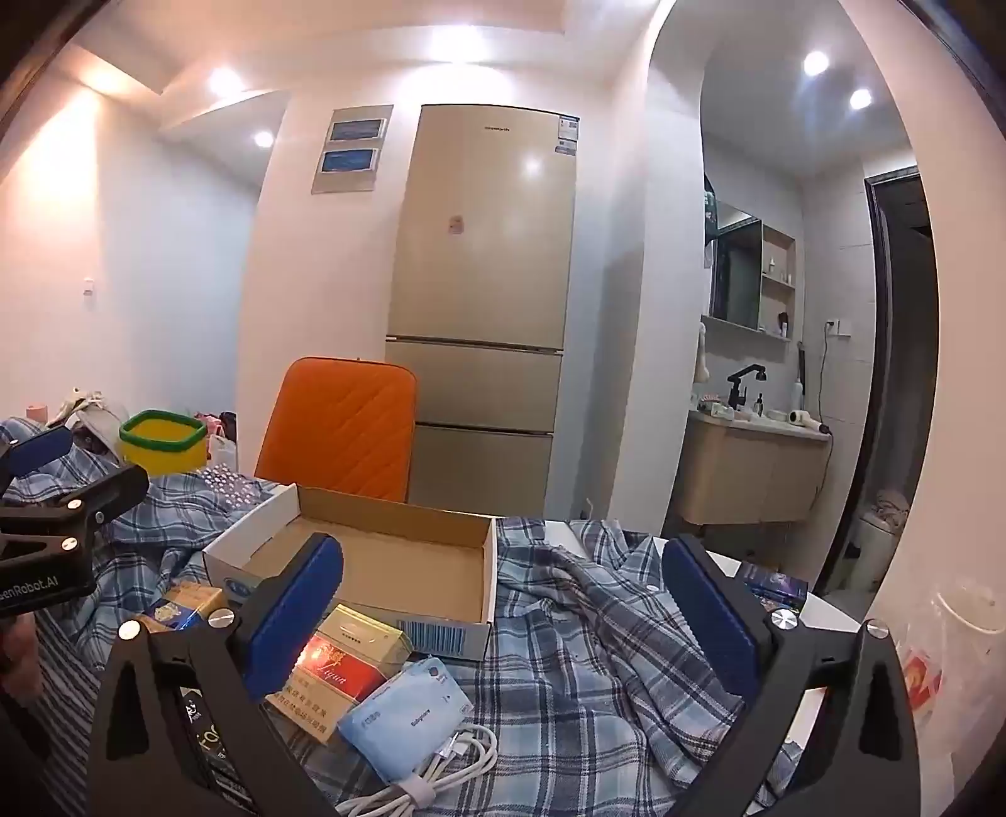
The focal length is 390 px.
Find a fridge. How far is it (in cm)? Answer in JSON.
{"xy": [480, 282], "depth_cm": 104.7}
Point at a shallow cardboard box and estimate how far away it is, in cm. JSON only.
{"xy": [420, 569], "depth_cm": 35.8}
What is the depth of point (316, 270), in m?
1.48
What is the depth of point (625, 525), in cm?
129.6
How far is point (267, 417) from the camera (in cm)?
159.7
